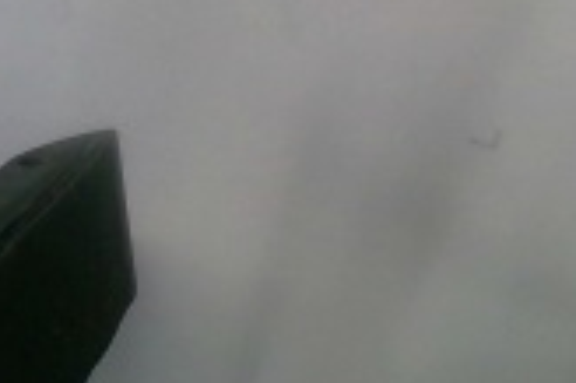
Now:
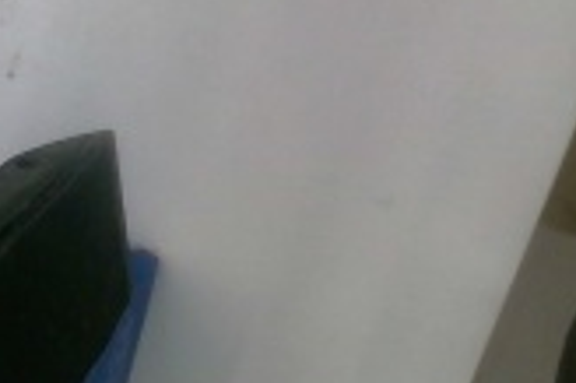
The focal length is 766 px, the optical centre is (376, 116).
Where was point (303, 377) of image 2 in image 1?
out of view
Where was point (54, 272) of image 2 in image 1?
on the gripper
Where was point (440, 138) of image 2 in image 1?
out of view
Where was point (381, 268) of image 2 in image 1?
[477, 245]
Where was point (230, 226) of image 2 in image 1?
[233, 185]
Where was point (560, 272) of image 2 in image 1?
out of view
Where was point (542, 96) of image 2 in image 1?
out of view
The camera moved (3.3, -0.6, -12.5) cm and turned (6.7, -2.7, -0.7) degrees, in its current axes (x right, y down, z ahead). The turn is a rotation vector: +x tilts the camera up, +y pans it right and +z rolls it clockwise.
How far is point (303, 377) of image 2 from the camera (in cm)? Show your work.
Same point in image 1: out of view, so can't triangulate
Depth ≈ 32.7 cm
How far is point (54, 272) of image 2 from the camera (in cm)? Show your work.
Same point in image 1: it moves with the camera, so can't triangulate
Depth ≈ 7.9 cm
